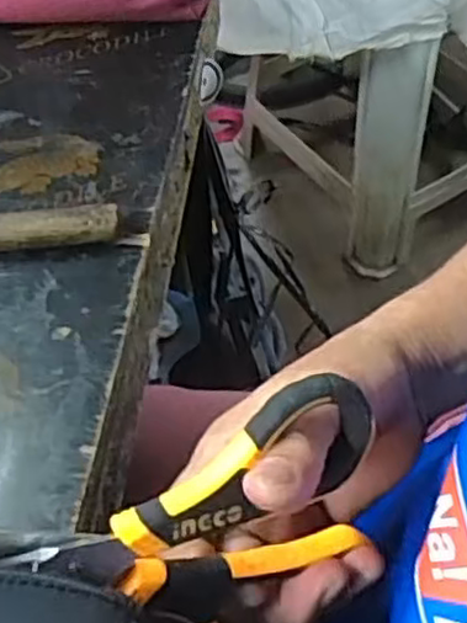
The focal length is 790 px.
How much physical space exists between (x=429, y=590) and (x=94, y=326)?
222 millimetres

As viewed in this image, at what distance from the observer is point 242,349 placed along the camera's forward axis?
0.813 meters

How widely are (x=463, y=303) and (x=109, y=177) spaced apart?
244 mm

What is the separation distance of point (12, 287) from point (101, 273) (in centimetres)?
5.1

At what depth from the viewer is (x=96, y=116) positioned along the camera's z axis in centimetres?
53.2

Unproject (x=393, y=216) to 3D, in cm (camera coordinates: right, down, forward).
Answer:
(25.4, -15.6, 126.4)

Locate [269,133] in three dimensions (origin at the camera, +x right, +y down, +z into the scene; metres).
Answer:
(0.068, -0.334, 1.445)

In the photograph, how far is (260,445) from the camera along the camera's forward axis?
26.9 centimetres

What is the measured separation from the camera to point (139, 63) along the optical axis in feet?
1.843

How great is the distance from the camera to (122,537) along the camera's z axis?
0.261 m

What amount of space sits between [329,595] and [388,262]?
1080 millimetres

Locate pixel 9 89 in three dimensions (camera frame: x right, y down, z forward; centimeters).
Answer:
(-16.5, -16.3, 55.1)

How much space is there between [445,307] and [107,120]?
283 millimetres

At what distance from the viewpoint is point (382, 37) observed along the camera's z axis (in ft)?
3.243

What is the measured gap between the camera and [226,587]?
0.946 feet

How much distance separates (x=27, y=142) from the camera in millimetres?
521

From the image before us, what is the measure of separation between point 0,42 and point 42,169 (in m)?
0.154

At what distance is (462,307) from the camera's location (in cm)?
35.0
